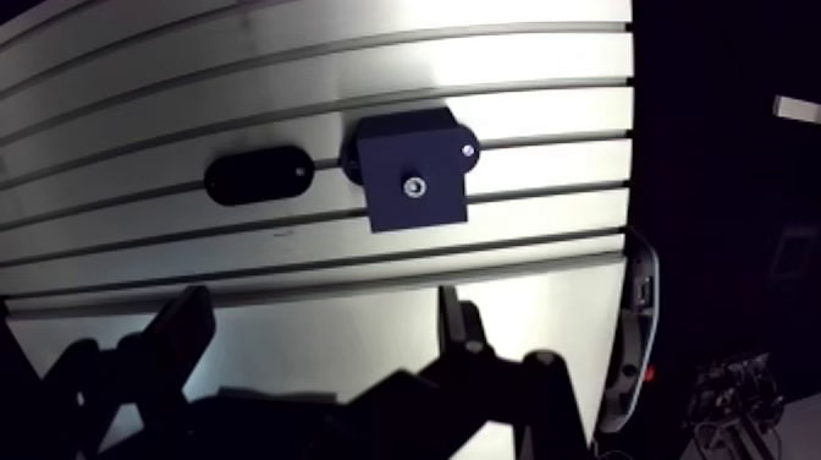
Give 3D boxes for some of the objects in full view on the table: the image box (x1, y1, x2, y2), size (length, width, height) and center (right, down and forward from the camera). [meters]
black oval plate: [204, 146, 315, 206], [0.100, 0.041, 0.022], [-0.134, -0.049, 0.396] m

